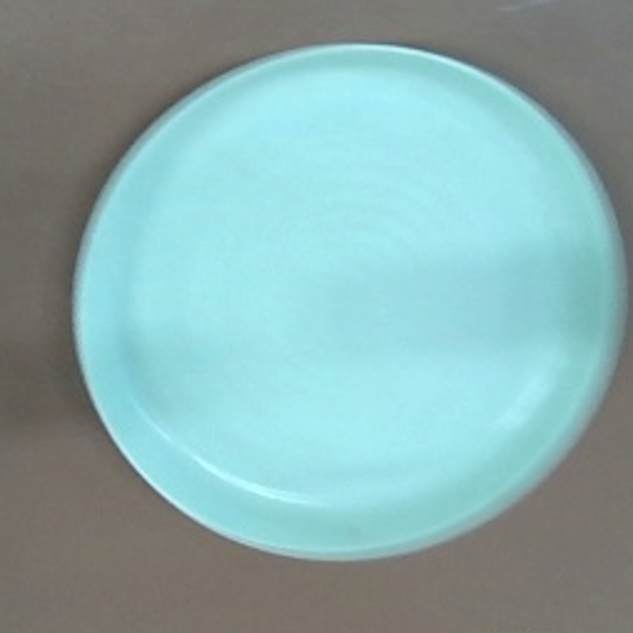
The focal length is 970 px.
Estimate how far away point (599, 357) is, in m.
0.36
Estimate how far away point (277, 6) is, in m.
0.31
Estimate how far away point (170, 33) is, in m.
0.31
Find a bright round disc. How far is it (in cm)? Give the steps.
Pixel: (350, 277)
Opposite edges: (76, 301), (621, 301)
Span in pixels = 621 - 76 = 545 px
True span: about 19.6 cm
Distance = focal length * true span / span in pixels = 970 * 19.6 / 545 = 34.9 cm
